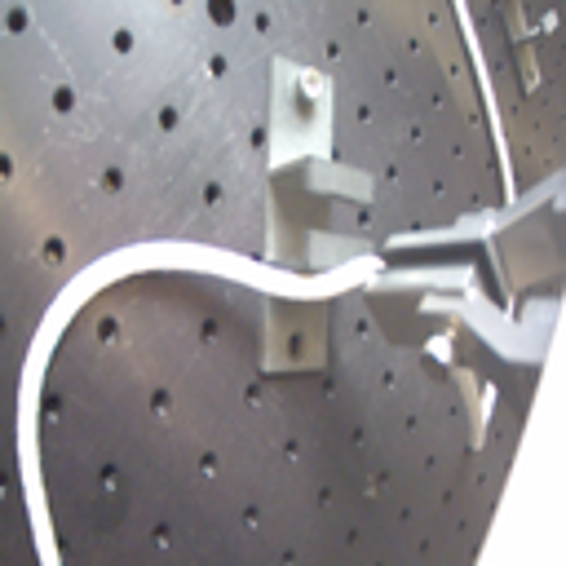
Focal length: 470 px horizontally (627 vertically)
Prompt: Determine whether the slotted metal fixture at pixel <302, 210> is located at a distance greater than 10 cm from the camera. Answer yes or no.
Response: Yes

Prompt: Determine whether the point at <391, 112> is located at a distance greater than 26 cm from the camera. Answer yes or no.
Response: No

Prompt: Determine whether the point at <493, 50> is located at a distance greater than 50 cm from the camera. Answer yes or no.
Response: No

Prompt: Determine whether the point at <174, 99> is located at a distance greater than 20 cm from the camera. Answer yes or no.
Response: No

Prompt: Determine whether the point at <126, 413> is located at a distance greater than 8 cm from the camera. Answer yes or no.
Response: Yes

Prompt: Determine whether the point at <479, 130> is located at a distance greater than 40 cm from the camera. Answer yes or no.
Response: No

